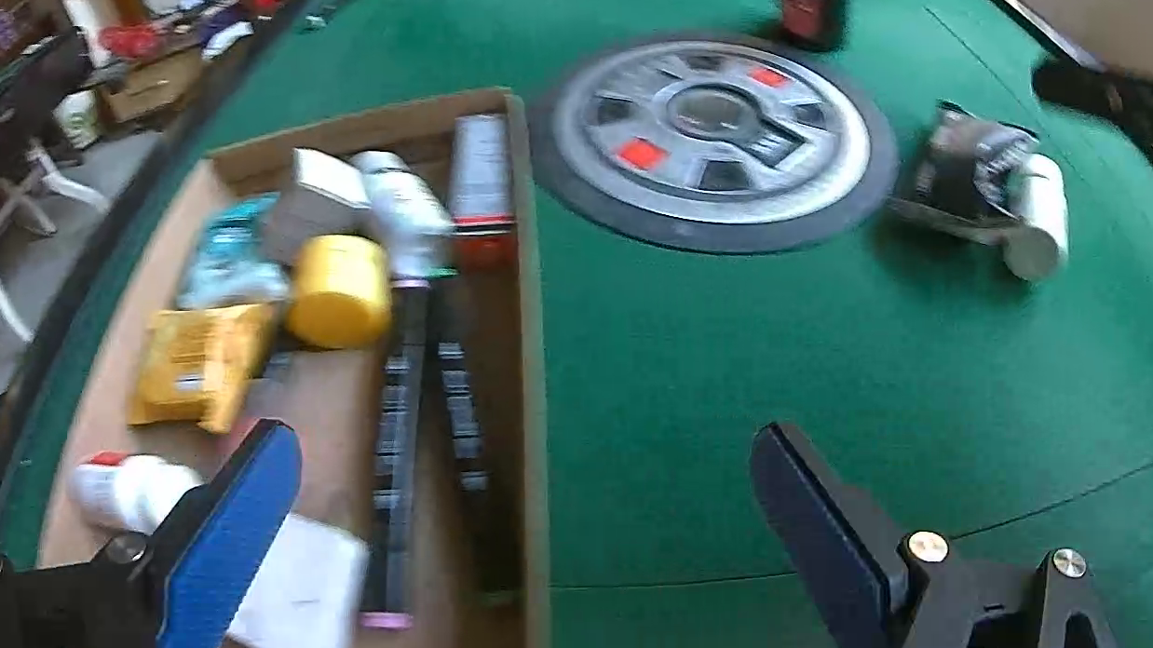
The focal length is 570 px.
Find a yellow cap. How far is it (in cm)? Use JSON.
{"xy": [339, 292], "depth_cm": 21.9}
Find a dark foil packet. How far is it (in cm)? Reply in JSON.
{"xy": [963, 171], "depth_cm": 21.6}
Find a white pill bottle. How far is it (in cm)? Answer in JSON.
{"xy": [125, 488], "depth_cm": 17.0}
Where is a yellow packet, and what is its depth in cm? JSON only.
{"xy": [195, 367], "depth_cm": 21.3}
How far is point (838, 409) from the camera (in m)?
0.193
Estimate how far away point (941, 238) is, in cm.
23.6
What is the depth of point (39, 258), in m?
1.733
